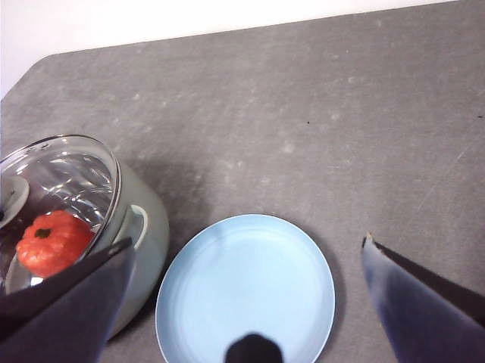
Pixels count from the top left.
> In the tool frame, what is the left/right and up/down move toward the blue plate at column 251, row 275?
0.5 centimeters to the right / 18.1 centimeters down
> How much does the wrist need to advance for the fingertips to be even with the pumpkin at column 51, row 245?
around 21.2 centimeters
> Which side of the fingers is the shiny steamer bowl at column 73, row 174 on, and how far over?
22.9 centimeters to the left
> Tell me the sideways offset of the pumpkin at column 51, row 245 relative to the end effector.
21.7 centimeters to the left
